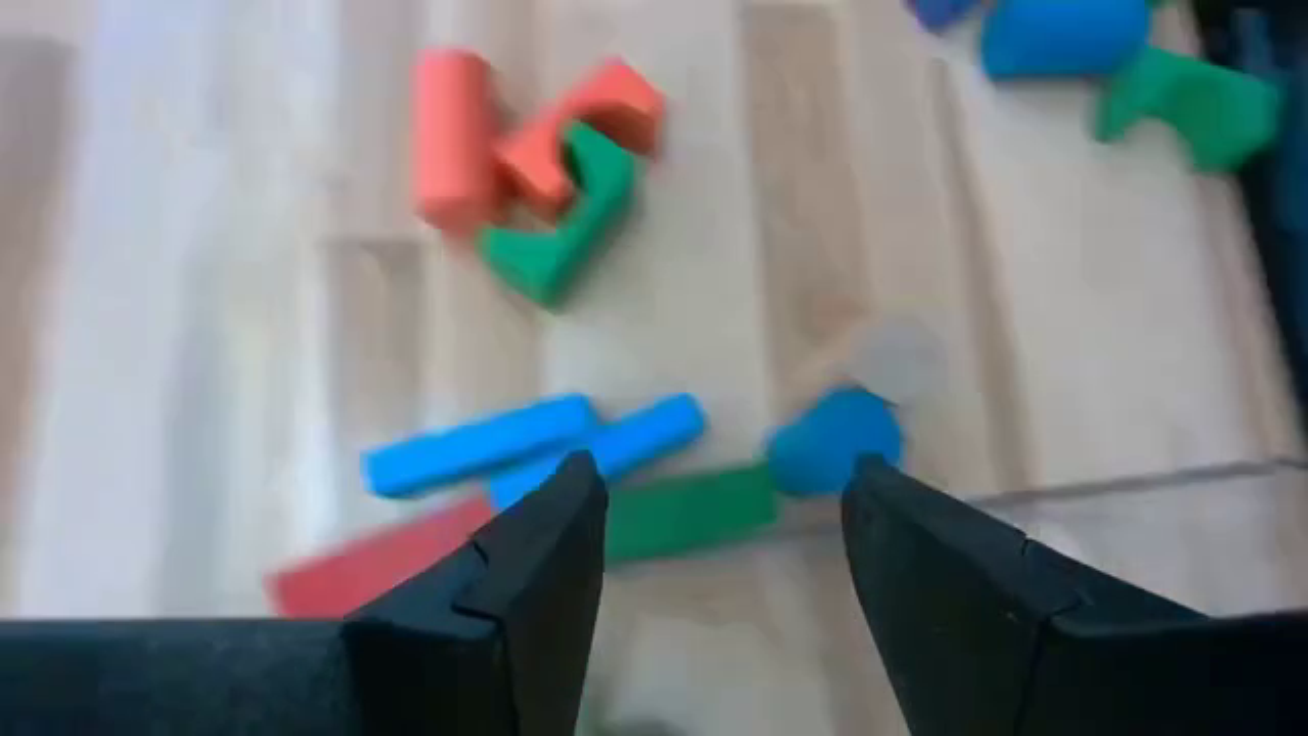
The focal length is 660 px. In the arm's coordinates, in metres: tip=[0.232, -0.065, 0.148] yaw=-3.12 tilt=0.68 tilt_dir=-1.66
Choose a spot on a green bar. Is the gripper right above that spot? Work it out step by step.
Green bar: at (685, 510)
Spot straight below the gripper: (660, 547)
Gap right in the picture: about 0.008 m
Gap up in the picture: about 0.013 m
Picture right, in the arm's axes = (cos(yaw), sin(yaw)) = (cos(-3.12), sin(-3.12)) = (-1.000, -0.022)
Picture up, in the arm's axes = (-sin(yaw), cos(yaw)) = (0.022, -1.000)
Move = gap right * picture right + gap up * picture up = 0.008 * (-1.000, -0.022) + 0.013 * (0.022, -1.000) = (-0.008, -0.013) m
New position = tip + move = (0.232, -0.065) + (-0.008, -0.013) = (0.224, -0.078) m
Distance to move = sqrt((-0.008)^2 + (-0.013)^2) = 0.015 m
Lined up (within 0.02 m)? 0.015 < 0.02, so yes
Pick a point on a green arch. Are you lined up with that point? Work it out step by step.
Green arch: at (561, 234)
Spot straight below the gripper: (660, 547)
Gap right in the picture: about -0.037 m
Gap up in the picture: about 0.106 m
Picture right, in the arm's axes = (cos(yaw), sin(yaw)) = (cos(-3.12), sin(-3.12)) = (-1.000, -0.022)
Picture up, in the arm's axes = (-sin(yaw), cos(yaw)) = (0.022, -1.000)
Move = gap right * picture right + gap up * picture up = -0.037 * (-1.000, -0.022) + 0.106 * (0.022, -1.000) = (0.039, -0.105) m
New position = tip + move = (0.232, -0.065) + (0.039, -0.105) = (0.271, -0.170) m
Distance to move = sqrt(0.039^2 + (-0.105)^2) = 0.112 m
Lined up (within 0.02 m)? 0.112 >= 0.02, so no
